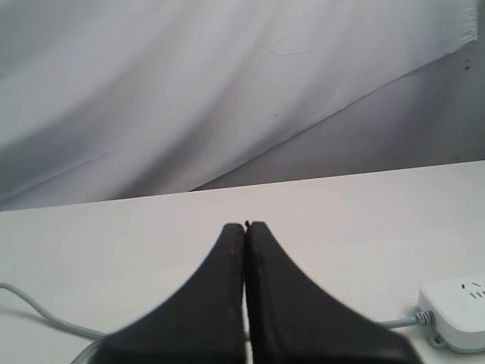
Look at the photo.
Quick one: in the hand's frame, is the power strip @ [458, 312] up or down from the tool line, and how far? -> 171 mm down.
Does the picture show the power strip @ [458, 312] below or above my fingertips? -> Below.
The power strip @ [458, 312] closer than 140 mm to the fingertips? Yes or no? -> No.
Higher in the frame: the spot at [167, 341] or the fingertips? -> The fingertips.
